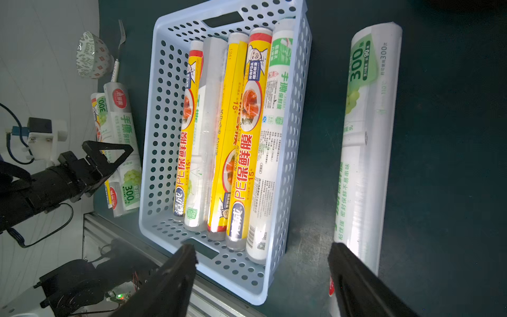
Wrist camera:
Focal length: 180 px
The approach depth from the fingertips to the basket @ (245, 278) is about 7.7 cm.
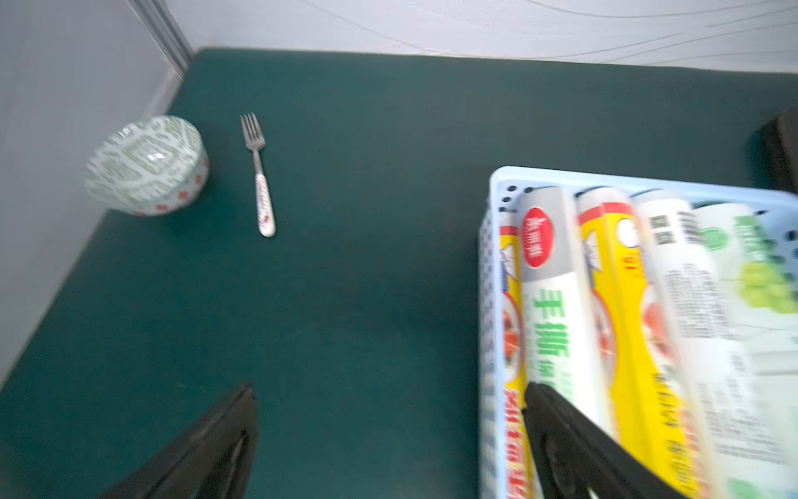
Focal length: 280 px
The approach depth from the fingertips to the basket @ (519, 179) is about 17.9 cm.
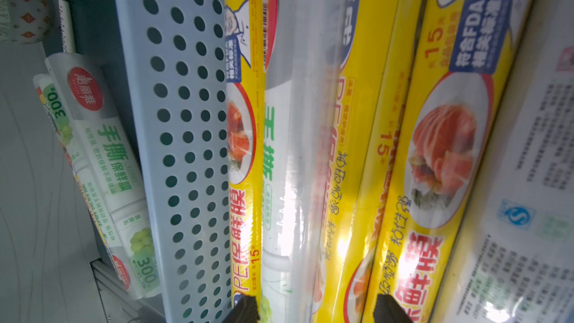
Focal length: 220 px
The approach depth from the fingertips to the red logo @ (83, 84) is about 21.3 cm.
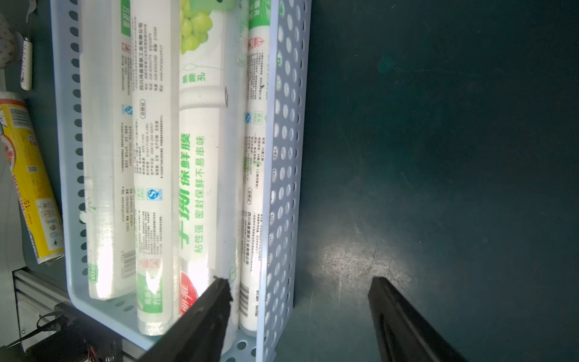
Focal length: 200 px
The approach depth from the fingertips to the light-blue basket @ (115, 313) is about 6.5 cm.
